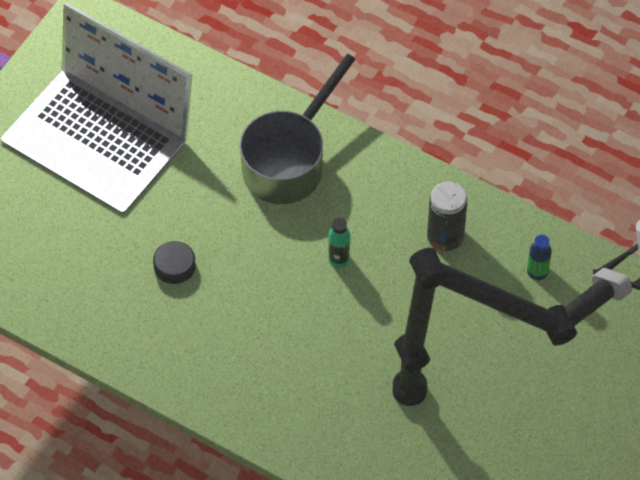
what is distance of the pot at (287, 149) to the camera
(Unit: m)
5.15
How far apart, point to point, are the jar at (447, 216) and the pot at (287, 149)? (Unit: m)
0.42
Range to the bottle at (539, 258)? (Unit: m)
4.92
